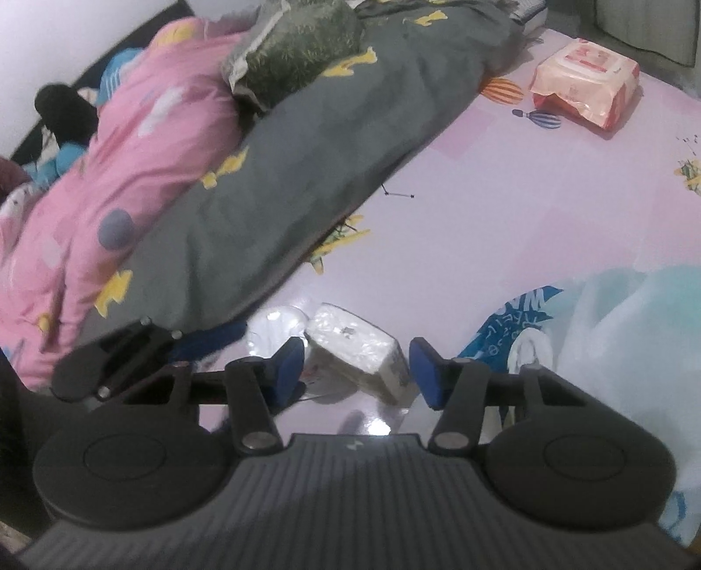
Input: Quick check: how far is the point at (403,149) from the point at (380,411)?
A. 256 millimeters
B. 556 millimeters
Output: A
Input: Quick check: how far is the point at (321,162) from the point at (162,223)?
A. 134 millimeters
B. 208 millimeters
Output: B
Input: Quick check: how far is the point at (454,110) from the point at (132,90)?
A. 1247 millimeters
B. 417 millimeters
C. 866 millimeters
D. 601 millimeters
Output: D
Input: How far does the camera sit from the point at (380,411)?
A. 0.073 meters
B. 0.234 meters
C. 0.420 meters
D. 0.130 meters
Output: B
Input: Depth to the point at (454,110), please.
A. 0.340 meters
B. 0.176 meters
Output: A
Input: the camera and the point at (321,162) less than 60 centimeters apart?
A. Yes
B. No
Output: A
